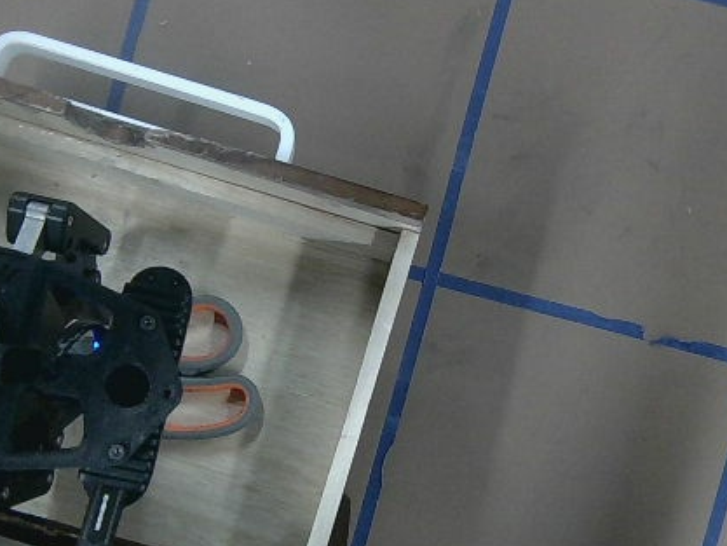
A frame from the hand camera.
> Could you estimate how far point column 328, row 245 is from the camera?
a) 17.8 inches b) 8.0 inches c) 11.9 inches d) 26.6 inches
a)
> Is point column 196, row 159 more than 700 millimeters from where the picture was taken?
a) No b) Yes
a)
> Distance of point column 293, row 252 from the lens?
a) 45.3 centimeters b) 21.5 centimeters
a)
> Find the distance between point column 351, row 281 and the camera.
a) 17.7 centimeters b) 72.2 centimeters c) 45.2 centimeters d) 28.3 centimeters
c)
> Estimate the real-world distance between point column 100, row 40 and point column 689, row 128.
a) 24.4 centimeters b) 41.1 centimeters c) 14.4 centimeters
b)
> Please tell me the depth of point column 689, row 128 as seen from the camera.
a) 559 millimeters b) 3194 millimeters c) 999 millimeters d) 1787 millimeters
a)
